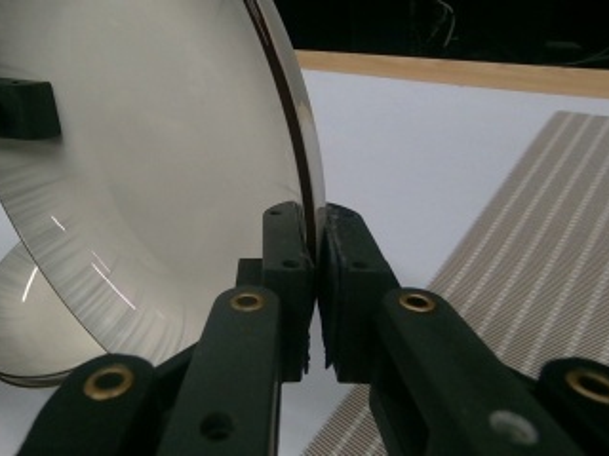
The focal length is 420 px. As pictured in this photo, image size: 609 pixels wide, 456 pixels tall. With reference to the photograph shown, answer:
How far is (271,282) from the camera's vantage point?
7.7 cm

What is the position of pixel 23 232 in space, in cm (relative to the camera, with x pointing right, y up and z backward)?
(-12.9, -0.2, -18.1)

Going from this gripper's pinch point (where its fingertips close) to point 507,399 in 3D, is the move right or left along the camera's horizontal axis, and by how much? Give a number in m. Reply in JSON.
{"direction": "right", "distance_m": 0.023}

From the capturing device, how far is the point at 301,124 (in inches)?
3.21

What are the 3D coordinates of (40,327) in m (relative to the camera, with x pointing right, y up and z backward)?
(-0.185, -0.070, -0.277)

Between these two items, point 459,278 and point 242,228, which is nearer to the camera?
point 242,228

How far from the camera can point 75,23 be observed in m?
0.14

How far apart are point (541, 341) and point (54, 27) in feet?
0.85

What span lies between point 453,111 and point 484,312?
226 mm

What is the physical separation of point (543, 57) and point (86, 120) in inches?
67.46

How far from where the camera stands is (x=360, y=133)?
39.7cm

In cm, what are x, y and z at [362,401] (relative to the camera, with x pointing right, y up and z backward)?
(2.9, -8.8, -21.1)

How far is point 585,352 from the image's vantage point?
8.17 inches

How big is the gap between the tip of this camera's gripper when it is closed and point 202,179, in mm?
53

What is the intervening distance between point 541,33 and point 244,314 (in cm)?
173.2

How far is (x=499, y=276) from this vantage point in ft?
0.82

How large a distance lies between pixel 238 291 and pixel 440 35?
1939 mm

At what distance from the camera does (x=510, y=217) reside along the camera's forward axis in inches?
11.10

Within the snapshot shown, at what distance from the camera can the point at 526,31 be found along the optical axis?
4.864ft

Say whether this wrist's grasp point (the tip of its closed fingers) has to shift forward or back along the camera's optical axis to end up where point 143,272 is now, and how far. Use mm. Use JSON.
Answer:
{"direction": "forward", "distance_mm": 63}

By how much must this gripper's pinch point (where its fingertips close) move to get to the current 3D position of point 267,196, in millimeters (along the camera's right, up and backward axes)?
(-12, 16, -10)

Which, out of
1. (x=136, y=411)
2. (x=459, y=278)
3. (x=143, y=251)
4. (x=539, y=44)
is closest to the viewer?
(x=136, y=411)

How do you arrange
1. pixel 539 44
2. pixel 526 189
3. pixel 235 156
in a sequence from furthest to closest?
pixel 539 44, pixel 526 189, pixel 235 156

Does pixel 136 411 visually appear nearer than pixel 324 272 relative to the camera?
Yes

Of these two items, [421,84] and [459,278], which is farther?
[421,84]

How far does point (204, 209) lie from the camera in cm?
14.9

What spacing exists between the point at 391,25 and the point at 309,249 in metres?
1.69
